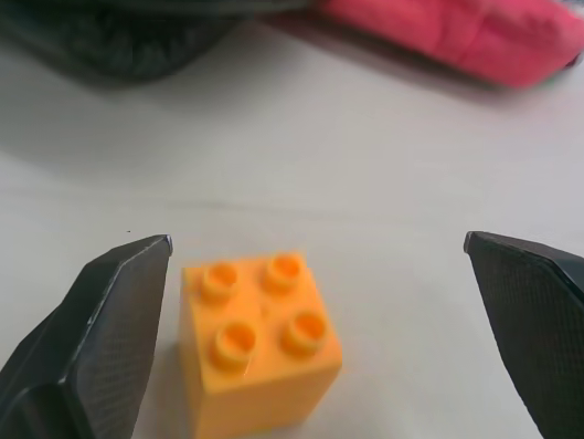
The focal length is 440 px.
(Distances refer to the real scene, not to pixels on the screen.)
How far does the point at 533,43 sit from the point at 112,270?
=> 31.9 centimetres
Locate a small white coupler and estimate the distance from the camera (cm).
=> No small white coupler visible
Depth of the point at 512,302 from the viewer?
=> 8.4 centimetres
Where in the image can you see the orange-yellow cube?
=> 255,348
